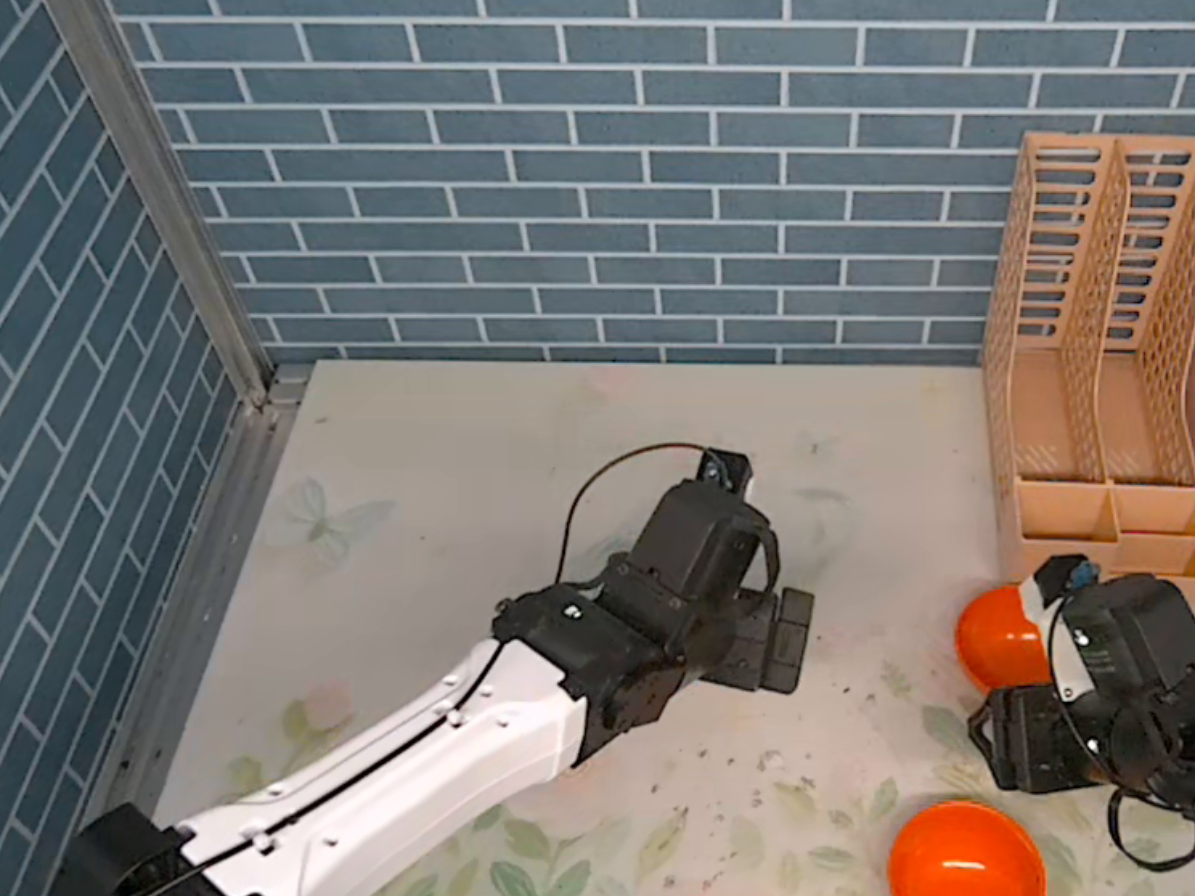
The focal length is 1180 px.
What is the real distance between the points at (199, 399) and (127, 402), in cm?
14.6
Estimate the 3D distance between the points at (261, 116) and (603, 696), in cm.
72.1
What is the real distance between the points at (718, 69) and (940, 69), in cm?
18.8
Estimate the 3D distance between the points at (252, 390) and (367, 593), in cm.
30.7
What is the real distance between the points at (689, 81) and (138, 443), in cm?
58.8
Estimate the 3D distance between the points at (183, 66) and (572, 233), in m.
0.353
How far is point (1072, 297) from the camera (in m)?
1.181
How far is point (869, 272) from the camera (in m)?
1.164
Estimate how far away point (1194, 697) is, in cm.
63.7
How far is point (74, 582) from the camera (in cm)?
96.0
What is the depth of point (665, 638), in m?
0.633
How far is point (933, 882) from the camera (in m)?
0.863
